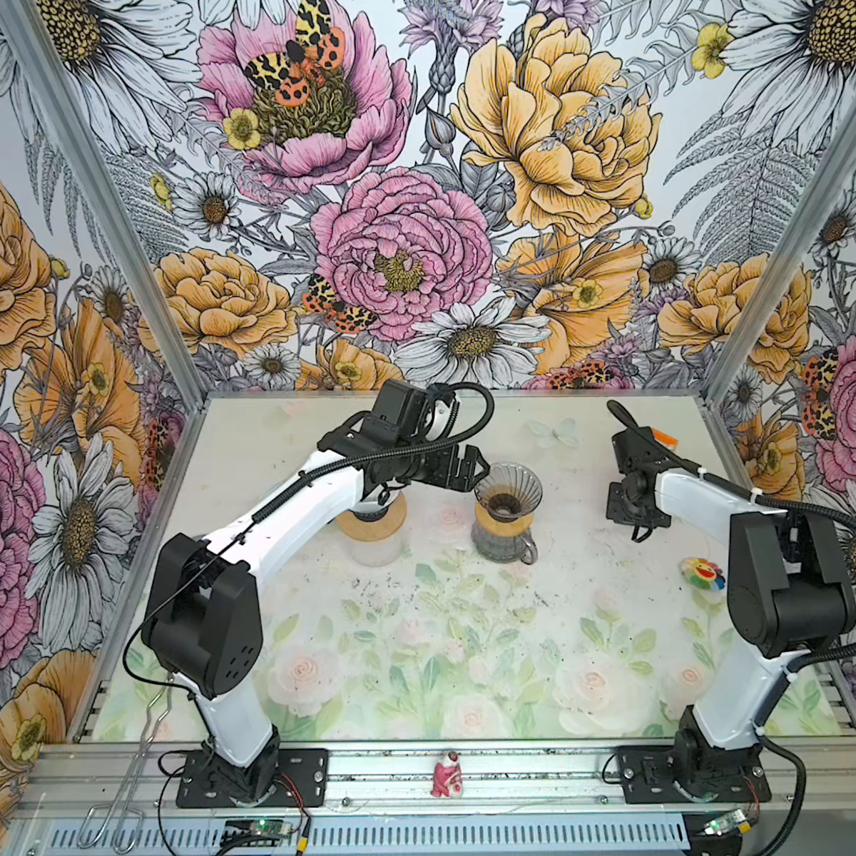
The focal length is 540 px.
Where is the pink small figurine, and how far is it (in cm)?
(448, 776), 71.7 cm
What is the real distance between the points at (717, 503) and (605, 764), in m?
0.41
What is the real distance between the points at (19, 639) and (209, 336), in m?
0.66
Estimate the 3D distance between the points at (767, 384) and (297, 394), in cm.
101.4
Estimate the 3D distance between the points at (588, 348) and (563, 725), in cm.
74.8
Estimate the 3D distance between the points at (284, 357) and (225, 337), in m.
0.13
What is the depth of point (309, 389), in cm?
127.2
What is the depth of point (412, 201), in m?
0.94
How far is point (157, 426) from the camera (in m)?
1.12
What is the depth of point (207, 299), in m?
1.09
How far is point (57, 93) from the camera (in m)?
0.78
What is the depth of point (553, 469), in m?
1.12
